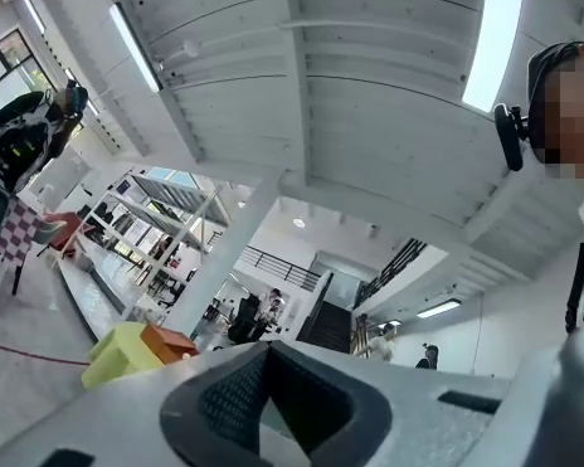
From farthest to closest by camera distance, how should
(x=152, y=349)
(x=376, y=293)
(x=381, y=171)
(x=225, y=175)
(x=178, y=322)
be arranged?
(x=376, y=293) > (x=225, y=175) > (x=381, y=171) > (x=178, y=322) > (x=152, y=349)

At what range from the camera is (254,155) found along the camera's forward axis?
2661 millimetres

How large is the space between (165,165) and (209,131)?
1489 mm

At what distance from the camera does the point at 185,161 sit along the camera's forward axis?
10.396ft

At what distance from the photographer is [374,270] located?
797.1 cm

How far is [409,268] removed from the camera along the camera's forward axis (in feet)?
10.682

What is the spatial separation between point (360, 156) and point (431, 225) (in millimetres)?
1166

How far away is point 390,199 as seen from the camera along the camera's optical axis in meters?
2.254

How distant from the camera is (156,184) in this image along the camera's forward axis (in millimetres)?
2237

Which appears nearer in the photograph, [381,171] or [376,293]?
[381,171]

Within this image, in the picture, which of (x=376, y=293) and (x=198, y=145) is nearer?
(x=198, y=145)

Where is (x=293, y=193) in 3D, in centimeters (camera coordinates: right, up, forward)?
(3.1, 54.9, 258.0)

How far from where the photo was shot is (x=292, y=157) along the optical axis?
95.70 inches

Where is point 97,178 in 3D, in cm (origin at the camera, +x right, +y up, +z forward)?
(-538.2, 172.9, 368.3)

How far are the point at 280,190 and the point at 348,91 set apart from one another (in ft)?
4.920

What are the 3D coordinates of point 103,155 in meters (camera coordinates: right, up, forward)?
(-5.173, 2.374, 3.680)

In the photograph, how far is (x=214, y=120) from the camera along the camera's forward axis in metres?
2.359

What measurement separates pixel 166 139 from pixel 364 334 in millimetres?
6418

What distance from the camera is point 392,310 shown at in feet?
15.478

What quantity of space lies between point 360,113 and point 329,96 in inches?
13.06

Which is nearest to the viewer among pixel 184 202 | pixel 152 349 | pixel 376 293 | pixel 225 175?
pixel 152 349

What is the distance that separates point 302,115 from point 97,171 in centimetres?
583.2
